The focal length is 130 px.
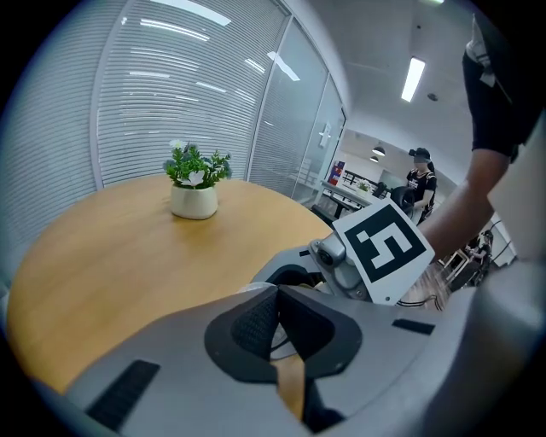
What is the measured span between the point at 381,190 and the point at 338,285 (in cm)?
234.9

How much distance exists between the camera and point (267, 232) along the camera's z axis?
1.088 feet

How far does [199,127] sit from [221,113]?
0.189m

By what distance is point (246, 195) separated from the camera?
0.524m

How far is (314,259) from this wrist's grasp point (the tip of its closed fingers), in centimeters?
4.9

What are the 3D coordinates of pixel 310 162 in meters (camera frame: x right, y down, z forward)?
(0.634, -1.030, 2.139)

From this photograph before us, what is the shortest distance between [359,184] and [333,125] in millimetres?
1854

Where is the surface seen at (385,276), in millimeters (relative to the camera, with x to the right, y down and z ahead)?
(85, 44, 76)

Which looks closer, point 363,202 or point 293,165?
point 363,202

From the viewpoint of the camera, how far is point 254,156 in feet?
3.720

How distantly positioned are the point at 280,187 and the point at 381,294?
5.839 feet

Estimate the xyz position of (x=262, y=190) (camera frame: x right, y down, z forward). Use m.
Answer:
(-0.060, -0.144, 0.618)

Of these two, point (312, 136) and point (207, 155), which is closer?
point (207, 155)

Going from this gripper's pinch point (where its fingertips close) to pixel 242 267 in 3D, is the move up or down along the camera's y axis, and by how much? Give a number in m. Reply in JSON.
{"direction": "down", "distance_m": 0.033}

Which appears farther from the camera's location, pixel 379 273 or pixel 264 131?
pixel 264 131

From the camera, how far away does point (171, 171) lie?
9.63 inches

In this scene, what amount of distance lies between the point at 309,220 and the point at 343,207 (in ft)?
3.276

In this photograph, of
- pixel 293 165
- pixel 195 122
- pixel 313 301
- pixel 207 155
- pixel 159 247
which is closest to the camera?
pixel 313 301

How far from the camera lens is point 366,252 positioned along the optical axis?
0.094 meters

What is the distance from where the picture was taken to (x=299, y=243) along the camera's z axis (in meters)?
0.323

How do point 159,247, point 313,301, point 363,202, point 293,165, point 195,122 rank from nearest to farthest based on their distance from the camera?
point 313,301 < point 159,247 < point 195,122 < point 363,202 < point 293,165

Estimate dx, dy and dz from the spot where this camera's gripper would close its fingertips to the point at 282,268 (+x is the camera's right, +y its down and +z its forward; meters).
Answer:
(0.002, 0.005, 0.040)

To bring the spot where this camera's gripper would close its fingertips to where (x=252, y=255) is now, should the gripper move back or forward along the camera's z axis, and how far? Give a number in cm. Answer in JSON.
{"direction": "forward", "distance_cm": 14.2}

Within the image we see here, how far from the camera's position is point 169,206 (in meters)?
0.317

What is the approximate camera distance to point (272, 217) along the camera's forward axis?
16.20 inches

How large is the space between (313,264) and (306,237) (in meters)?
0.218

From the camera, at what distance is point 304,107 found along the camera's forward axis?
1285mm
